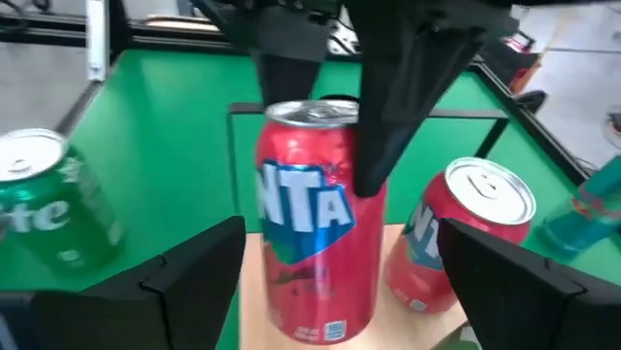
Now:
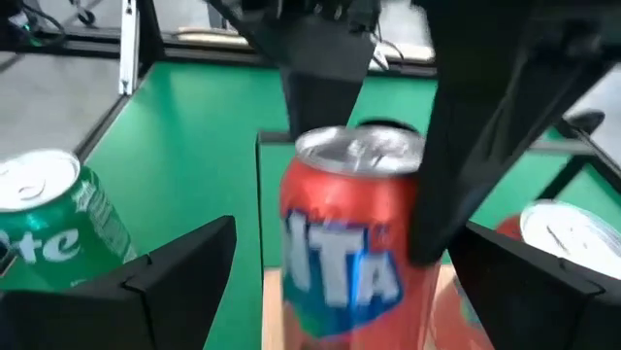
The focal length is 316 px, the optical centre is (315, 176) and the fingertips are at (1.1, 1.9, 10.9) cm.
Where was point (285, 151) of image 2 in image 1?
[256, 118]
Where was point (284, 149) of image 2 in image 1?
[255, 116]
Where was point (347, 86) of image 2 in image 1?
[308, 64]
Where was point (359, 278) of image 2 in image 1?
[319, 210]
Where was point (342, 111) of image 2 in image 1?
[304, 85]
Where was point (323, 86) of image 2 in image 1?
[288, 64]
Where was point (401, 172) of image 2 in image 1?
[345, 123]
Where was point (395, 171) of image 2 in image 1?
[341, 123]
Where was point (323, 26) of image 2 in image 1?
[286, 15]
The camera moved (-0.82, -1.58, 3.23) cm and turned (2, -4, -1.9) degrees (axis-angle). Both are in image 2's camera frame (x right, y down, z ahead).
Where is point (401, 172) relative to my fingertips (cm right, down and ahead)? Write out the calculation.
In image 1: (345, 123)
Lens distortion: small
Without the rotation = (345, 123) rotated by (-2, 4, 1.9) degrees = (369, 135)
Disparity in y = 135 - 172 = -37 px
Pixels from centre = 135 - 176 = -41 px
Depth = (focal length × move down - pixels from centre × move ahead) / disparity = (316 × (-1.58) - (-41) × 3.23) / (-37) = (-499.28 - (-132.43)) / (-37) = -366.85 / (-37) = 9.9 cm
Right of the camera = (x - centre x) × depth / focal length = (401 - 315) × 9.9 / 316 = 2.7 cm
Down from the camera = (y - centre y) × depth / focal length = (172 - 176) × 9.9 / 316 = -0.1 cm
Offset = (right, down, depth) - fingertips = (2.7, -0.1, 9.9) - (1.1, 1.9, 10.9) = (1.6, -2.0, -1.0) cm
Between the fingers? no
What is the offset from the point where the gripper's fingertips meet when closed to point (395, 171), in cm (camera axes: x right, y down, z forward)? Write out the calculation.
In image 1: (341, 123)
Lens distortion: small
Without the rotation = (341, 123) rotated by (-2, 4, 1.9) degrees = (365, 135)
Disparity in y = 135 - 171 = -36 px
Pixels from centre = 135 - 176 = -41 px
Depth = (focal length × move down - pixels from centre × move ahead) / disparity = (316 × (-1.58) - (-41) × 3.23) / (-36) = (-499.28 - (-132.43)) / (-36) = -366.85 / (-36) = 10.2 cm
Right of the camera = (x - centre x) × depth / focal length = (395 - 315) × 10.2 / 316 = 2.6 cm
Down from the camera = (y - centre y) × depth / focal length = (171 - 176) × 10.2 / 316 = -0.2 cm
Offset = (right, down, depth) - fingertips = (2.6, -0.2, 10.2) - (1.1, 1.9, 10.9) = (1.5, -2.1, -0.7) cm
Between the fingers? no
